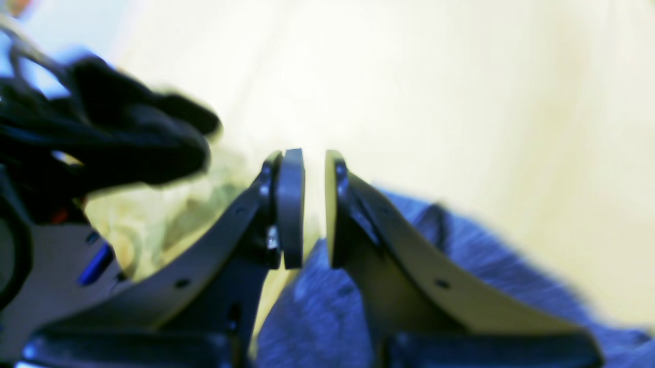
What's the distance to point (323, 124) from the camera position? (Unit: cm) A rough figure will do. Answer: about 23 cm
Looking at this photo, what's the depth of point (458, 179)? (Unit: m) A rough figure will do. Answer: about 0.18 m
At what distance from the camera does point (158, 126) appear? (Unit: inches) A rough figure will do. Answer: about 6 in
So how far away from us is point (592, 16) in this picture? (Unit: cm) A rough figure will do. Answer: about 17 cm
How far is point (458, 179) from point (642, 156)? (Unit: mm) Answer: about 97 mm
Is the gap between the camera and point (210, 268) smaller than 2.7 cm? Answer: no
